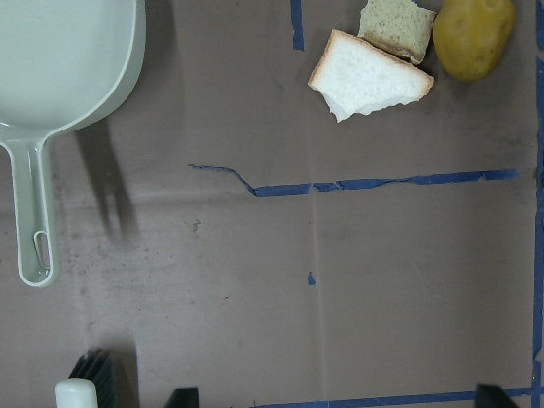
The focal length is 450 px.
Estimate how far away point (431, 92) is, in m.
0.449
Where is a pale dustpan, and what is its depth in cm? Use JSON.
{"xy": [64, 67], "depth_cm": 44.1}
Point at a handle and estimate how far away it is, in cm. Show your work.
Location: (34, 213)
Endpoints: (25, 140), (42, 285)
Apparent span = √((42 - 25)² + (285 - 140)²) = 146 px
Actual span ≈ 12.8 cm
Distance from the camera = focal length × actual span / apparent span = 450 × 12.8 / 146 = 39.5 cm
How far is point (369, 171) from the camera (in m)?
0.460
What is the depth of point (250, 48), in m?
0.441
